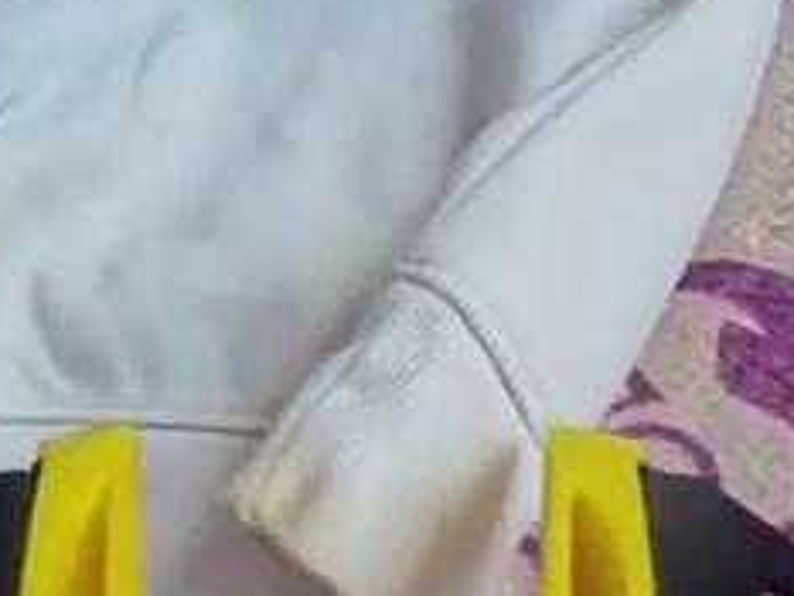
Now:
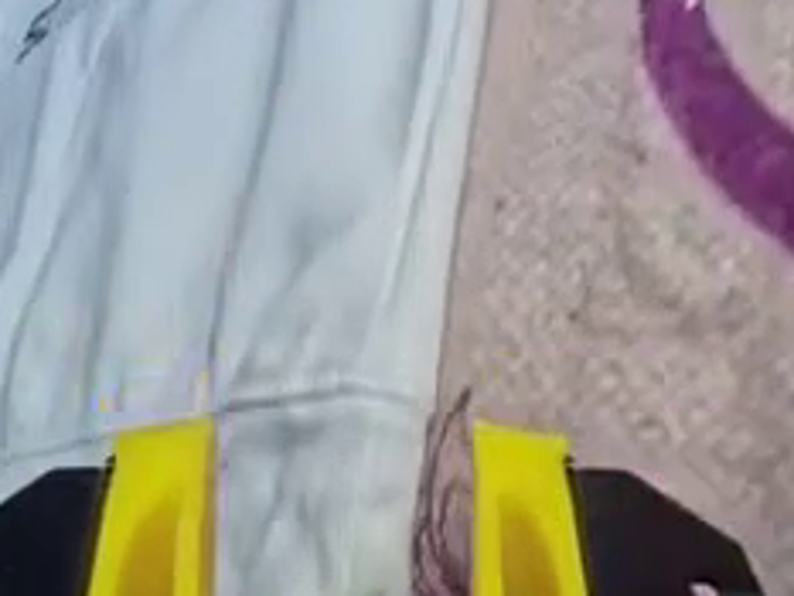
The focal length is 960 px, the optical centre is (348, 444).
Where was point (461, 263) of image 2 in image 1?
out of view
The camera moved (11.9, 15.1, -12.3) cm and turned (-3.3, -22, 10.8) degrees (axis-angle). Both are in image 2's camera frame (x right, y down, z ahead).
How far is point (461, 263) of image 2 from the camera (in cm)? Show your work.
Same point in image 1: out of view, so can't triangulate
Depth by eye ≈ 20.5 cm
